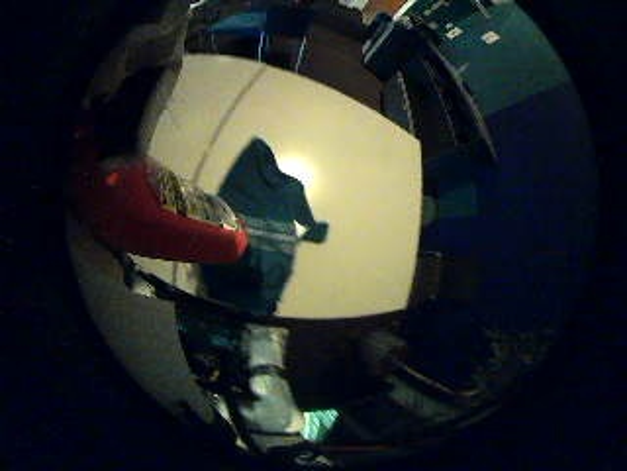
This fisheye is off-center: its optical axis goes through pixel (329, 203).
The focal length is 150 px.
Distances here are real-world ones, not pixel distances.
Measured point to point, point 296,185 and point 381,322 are 190.8 centimetres apart.
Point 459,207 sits 116.6 centimetres from the camera.
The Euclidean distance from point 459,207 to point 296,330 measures 193.9 centimetres.
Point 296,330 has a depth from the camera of 103.1 centimetres.
